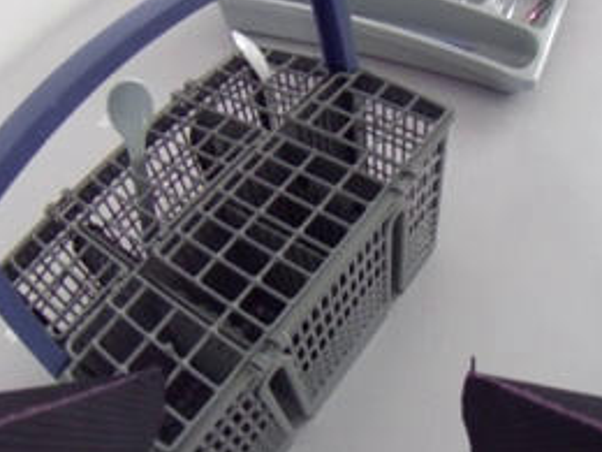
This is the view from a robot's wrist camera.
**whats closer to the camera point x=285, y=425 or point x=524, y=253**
point x=285, y=425

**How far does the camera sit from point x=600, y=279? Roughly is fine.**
32 centimetres

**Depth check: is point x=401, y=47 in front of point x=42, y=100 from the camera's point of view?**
no

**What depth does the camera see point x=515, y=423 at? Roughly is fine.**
8 centimetres

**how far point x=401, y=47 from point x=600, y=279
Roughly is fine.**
27 centimetres

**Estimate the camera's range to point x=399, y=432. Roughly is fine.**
28 centimetres

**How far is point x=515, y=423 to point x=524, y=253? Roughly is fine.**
29 centimetres

